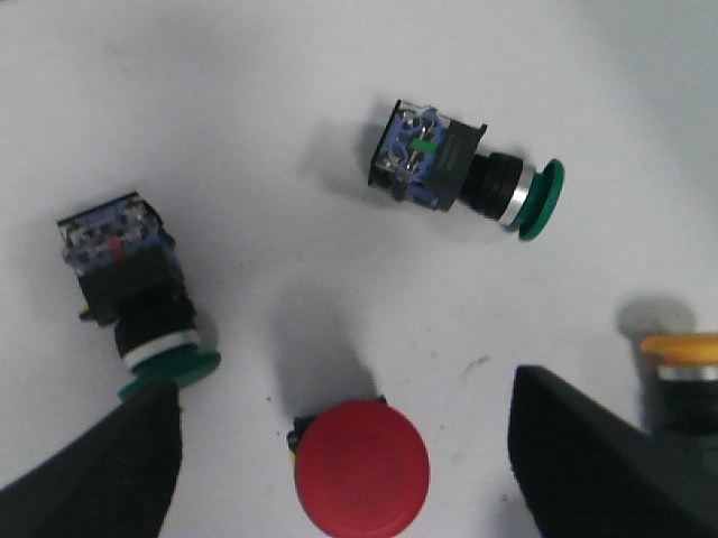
Say the depth of the surface at column 503, row 296.
(1) 21.3 inches
(2) 46.1 inches
(3) 9.9 inches
=> (3)
I want to know how far the surface at column 512, row 283 is from the surface at column 503, row 296.
(1) 0.7 inches
(2) 3.1 inches
(3) 1.4 inches
(4) 0.3 inches
=> (4)
Which object has the greater depth, the surface at column 300, row 70 or the surface at column 618, row 489?
(1) the surface at column 300, row 70
(2) the surface at column 618, row 489
=> (1)
